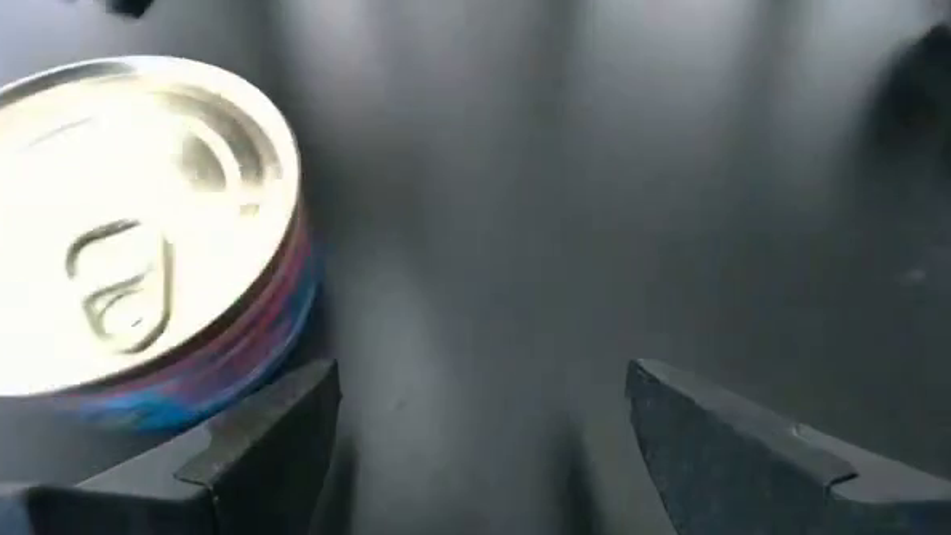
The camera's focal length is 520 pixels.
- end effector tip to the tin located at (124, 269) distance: 0.07 m
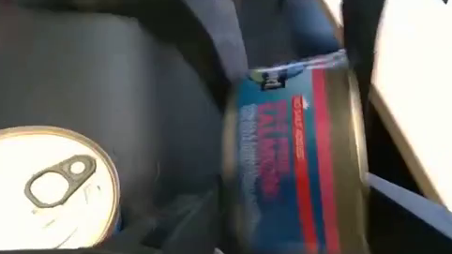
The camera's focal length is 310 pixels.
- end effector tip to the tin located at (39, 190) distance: 0.13 m
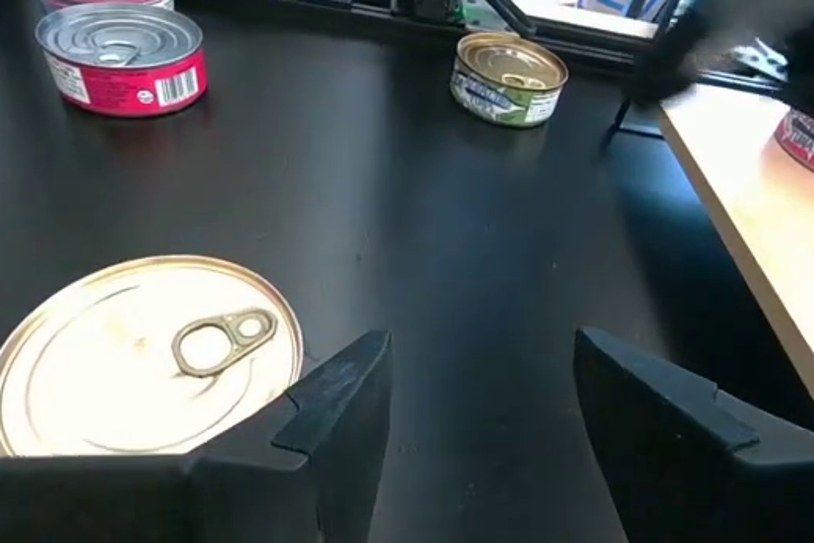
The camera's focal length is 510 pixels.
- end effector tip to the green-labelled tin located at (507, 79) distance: 0.31 m
